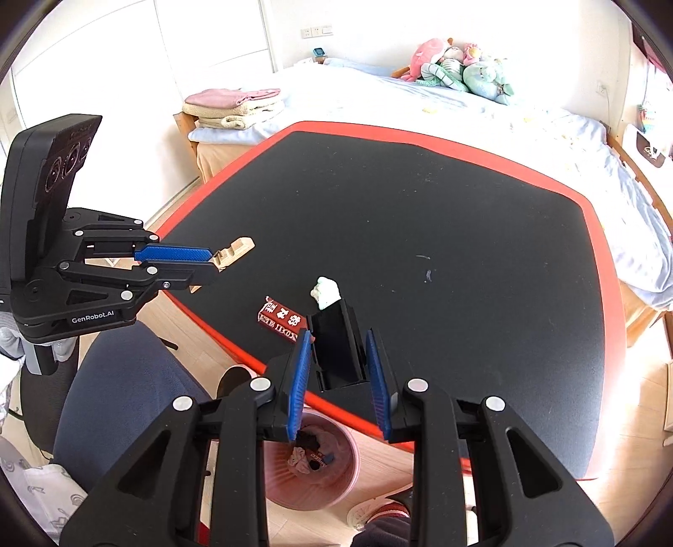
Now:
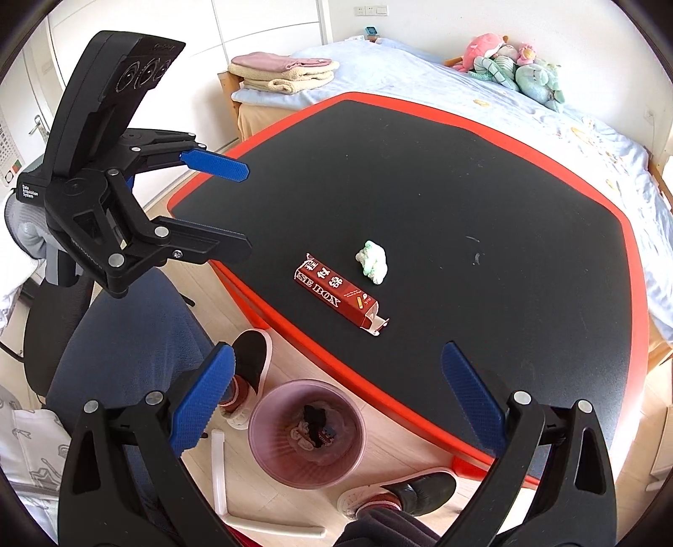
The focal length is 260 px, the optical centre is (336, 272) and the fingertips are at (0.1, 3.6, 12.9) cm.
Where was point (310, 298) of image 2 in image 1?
[274, 337]
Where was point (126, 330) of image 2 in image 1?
[118, 382]
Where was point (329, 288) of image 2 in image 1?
[289, 327]
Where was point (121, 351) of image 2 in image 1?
[117, 402]
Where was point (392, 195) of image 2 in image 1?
[342, 227]
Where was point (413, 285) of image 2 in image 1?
[367, 313]
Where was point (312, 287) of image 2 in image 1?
[275, 327]
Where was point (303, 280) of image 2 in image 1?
[266, 321]
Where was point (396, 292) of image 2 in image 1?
[351, 321]
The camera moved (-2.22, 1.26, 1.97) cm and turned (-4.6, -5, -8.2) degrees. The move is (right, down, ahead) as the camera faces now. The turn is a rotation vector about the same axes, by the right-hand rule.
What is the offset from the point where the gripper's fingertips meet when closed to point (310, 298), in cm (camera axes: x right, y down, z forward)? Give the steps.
In image 1: (274, 337)
Lens distortion: too large to triangulate
Estimated depth ≈ 22.6 cm
Right of the camera = (x - centre x) × depth / focal length = (310 - 336) × 22.6 / 260 = -2.3 cm
Down from the camera = (y - centre y) × depth / focal length = (298 - 272) × 22.6 / 260 = 2.3 cm
From the fingertips = (right, down, depth) - fingertips = (-2.3, 2.3, 22.6) - (0.1, 3.6, 12.9) = (-2.4, -1.3, 9.7) cm
Between the fingers? no
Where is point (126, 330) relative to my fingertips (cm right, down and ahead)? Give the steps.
In image 1: (118, 382)
Lens distortion: too large to triangulate
Estimated depth ≈ 21.3 cm
Right of the camera ≈ -23.3 cm
Down from the camera ≈ 6.4 cm
From the fingertips = (right, down, depth) - fingertips = (-23.3, 6.4, 21.3) - (0.1, 3.6, 12.9) = (-23.4, 2.8, 8.4) cm
Between the fingers? no
